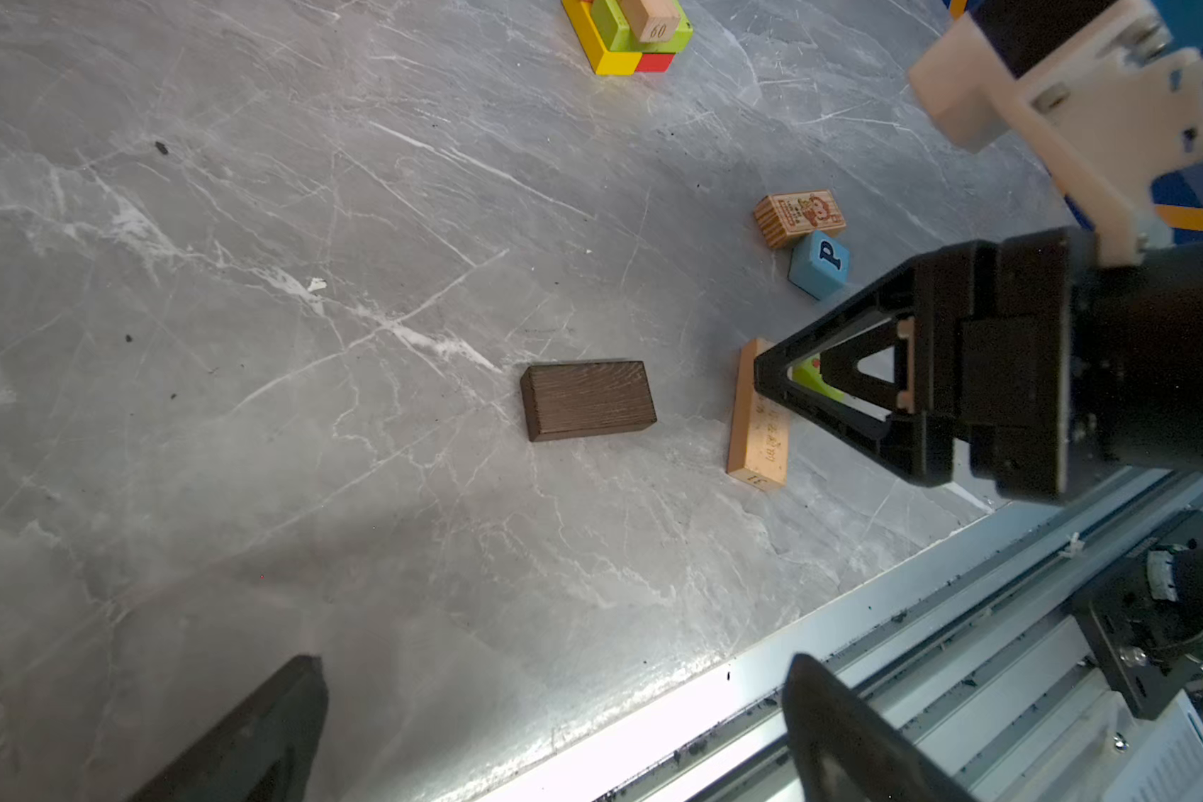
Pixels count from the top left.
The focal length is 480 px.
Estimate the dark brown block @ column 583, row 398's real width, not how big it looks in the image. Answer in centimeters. Looks like 3.2 centimeters.
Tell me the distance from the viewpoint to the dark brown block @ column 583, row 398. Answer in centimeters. Roughly 21.6 centimeters.
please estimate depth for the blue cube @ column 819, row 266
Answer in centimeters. Its depth is about 29.5 centimeters.
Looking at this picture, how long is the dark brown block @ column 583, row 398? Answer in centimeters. Around 6.1 centimeters long.
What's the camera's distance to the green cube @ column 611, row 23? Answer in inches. The camera is 11.4 inches from the green cube @ column 611, row 23.
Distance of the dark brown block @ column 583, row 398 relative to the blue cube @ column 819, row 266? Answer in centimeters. Approximately 18.7 centimeters.
